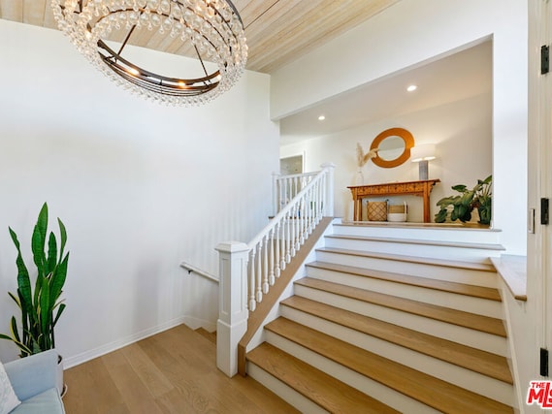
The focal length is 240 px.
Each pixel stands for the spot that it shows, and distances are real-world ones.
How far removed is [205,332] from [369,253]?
2025 mm

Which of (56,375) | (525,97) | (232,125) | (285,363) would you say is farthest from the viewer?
(232,125)

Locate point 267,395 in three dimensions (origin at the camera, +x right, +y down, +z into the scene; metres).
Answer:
(-0.07, 1.34, 1.74)

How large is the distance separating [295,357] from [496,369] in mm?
1212

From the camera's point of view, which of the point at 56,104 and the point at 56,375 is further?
the point at 56,104

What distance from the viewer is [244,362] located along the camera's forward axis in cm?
192

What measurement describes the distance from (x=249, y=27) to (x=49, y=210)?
9.14ft

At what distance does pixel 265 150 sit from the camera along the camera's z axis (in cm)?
397

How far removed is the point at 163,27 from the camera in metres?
1.11

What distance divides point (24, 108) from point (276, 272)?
2.68 meters

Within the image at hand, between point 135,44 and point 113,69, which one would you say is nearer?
point 113,69

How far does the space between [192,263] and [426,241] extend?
8.49 ft

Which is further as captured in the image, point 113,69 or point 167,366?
point 167,366

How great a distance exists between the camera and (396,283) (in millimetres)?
2122

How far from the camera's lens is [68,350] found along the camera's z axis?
82.0 inches

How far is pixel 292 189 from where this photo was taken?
12.8 ft

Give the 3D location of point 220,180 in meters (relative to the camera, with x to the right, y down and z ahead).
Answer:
(-0.77, -0.36, 3.31)

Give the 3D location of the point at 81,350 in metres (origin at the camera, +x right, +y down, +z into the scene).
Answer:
(-1.79, 1.32, 2.15)

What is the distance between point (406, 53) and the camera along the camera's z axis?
272 centimetres

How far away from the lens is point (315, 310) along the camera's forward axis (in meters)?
2.14

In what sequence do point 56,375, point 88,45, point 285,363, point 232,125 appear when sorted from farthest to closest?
point 232,125, point 285,363, point 56,375, point 88,45

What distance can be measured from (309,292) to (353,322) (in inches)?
21.3

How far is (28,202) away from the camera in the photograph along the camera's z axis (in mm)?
1959
